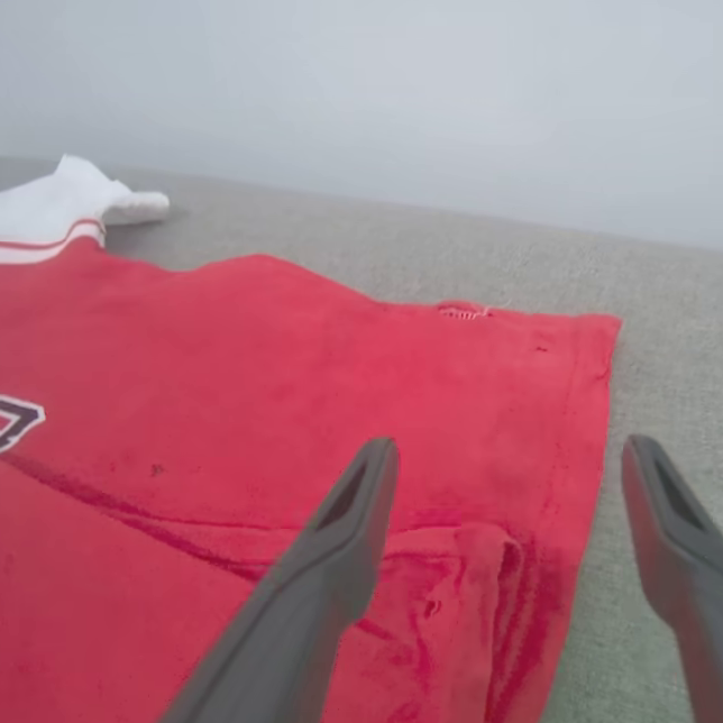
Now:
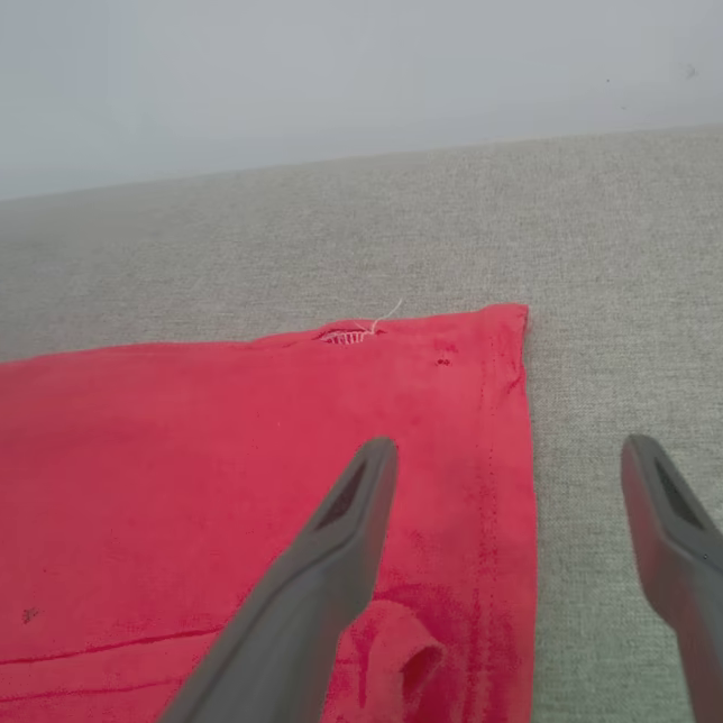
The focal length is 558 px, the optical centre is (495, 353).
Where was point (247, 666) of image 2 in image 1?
on the gripper
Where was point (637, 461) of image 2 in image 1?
on the gripper
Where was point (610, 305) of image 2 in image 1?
[715, 510]
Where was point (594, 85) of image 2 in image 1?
out of view
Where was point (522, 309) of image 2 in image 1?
moved
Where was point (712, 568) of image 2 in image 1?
on the gripper
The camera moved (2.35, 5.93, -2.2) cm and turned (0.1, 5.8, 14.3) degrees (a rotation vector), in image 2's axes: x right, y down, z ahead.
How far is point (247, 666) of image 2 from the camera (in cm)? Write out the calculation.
Same point in image 1: it moves with the camera, so can't triangulate
Estimated depth ~ 6.2 cm
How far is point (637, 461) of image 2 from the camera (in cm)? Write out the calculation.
Same point in image 1: it moves with the camera, so can't triangulate
Estimated depth ~ 9.9 cm
